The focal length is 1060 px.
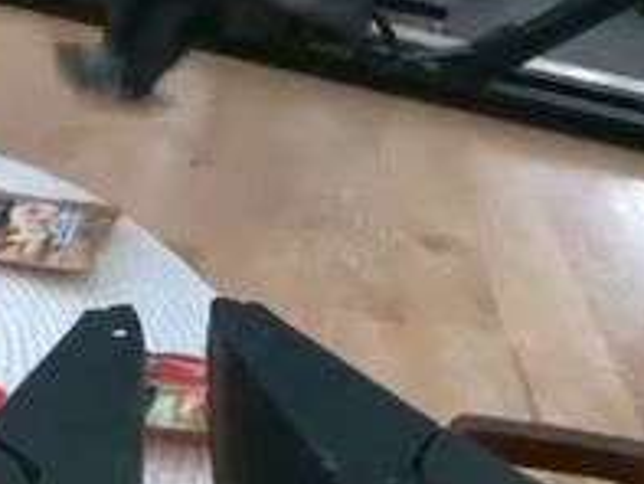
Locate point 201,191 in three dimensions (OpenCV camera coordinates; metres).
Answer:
(-0.064, -0.026, 0.554)

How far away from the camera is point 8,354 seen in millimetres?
388

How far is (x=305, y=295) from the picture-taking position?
0.493 m

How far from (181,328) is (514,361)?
0.488 feet

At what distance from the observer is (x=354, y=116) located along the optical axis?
2.322 feet

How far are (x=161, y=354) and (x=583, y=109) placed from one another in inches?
18.00

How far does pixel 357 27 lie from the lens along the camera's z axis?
49.6 cm

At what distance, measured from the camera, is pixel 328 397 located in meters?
0.084

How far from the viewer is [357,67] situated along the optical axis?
759 mm

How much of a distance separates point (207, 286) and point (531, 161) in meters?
0.310

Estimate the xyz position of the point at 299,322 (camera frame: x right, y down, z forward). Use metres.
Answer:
(-0.012, 0.034, 0.472)

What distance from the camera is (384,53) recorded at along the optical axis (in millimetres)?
764

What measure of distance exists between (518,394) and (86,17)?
16.66 inches

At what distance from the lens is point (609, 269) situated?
1.977ft

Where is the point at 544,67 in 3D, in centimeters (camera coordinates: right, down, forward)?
(15.6, -12.9, 82.2)

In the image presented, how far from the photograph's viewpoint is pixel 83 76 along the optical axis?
0.481 m
